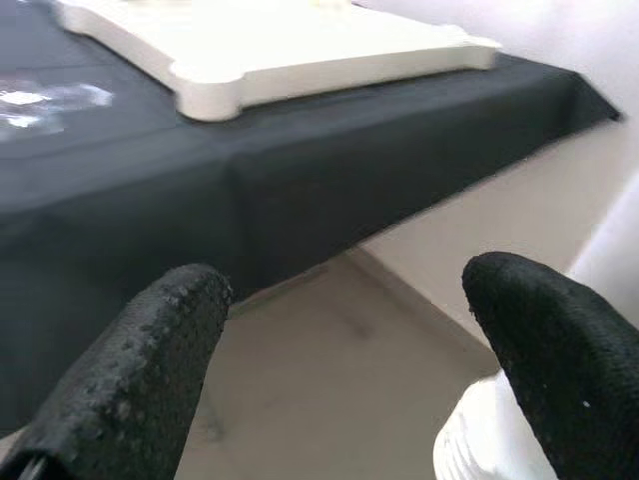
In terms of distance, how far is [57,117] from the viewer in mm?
295

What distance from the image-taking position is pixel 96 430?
0.05 m

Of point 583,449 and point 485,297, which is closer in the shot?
point 583,449

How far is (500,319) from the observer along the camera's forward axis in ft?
0.28

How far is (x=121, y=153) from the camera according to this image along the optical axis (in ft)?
0.86

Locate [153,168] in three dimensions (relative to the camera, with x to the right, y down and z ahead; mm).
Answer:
(-106, -43, 254)

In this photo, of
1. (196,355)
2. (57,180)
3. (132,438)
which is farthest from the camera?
(57,180)

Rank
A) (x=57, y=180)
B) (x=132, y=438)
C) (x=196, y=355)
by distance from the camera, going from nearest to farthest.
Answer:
(x=132, y=438), (x=196, y=355), (x=57, y=180)

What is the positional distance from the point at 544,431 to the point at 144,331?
0.238 feet

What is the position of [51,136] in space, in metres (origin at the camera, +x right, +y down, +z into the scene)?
(-0.181, -0.068, 0.270)

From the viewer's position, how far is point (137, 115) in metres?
0.32

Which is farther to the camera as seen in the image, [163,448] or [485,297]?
[485,297]

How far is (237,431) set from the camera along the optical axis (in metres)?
0.85

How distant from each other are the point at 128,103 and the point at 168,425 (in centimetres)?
32.9

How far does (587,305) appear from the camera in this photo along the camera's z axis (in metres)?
0.07

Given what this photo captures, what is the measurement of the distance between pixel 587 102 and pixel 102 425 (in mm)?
756

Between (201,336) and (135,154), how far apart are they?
0.22 meters

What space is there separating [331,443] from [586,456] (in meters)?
0.88

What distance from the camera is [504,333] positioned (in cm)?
8.6

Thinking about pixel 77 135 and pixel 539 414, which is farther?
pixel 77 135

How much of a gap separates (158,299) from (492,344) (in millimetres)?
71

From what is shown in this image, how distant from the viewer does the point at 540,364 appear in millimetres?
74

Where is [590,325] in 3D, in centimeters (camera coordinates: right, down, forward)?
(4.4, 1.4, 6.6)
